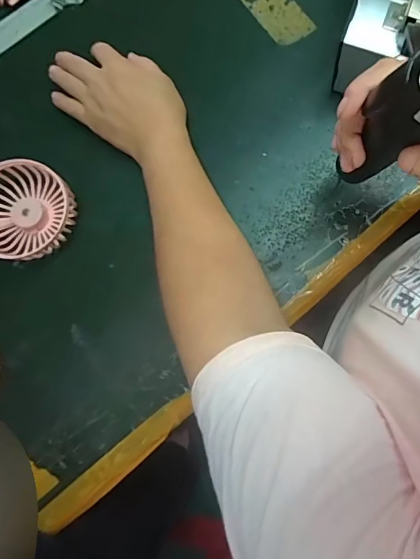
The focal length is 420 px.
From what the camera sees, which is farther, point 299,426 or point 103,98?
point 103,98

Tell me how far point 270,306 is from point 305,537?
149 millimetres

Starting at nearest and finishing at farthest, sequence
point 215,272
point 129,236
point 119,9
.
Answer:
point 215,272 → point 129,236 → point 119,9

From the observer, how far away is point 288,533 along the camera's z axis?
19.3 centimetres

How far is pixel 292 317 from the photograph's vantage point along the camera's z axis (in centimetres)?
38.6

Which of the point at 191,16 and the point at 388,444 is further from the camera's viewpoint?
the point at 191,16

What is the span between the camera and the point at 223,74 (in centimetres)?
62.9

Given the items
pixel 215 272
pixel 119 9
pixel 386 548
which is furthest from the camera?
pixel 119 9

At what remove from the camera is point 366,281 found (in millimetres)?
459

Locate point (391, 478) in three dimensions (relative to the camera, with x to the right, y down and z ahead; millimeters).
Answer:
(86, 91, 188)

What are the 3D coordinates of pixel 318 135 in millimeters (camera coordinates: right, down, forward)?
(112, -147, 393)

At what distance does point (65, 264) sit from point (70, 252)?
0.012 meters

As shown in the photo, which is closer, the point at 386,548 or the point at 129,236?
the point at 386,548

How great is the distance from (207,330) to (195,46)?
0.494m

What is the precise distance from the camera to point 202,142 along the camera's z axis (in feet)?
1.348

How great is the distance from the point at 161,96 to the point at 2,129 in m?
0.161

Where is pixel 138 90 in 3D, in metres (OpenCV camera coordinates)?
(-0.057, -0.173, 0.382)

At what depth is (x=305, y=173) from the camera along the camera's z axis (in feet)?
1.295

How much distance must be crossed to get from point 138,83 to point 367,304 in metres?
0.281

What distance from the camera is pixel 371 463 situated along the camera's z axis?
19.7cm

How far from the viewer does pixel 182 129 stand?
383mm

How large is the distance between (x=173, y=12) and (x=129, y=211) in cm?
34.8

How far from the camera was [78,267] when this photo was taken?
0.423 metres
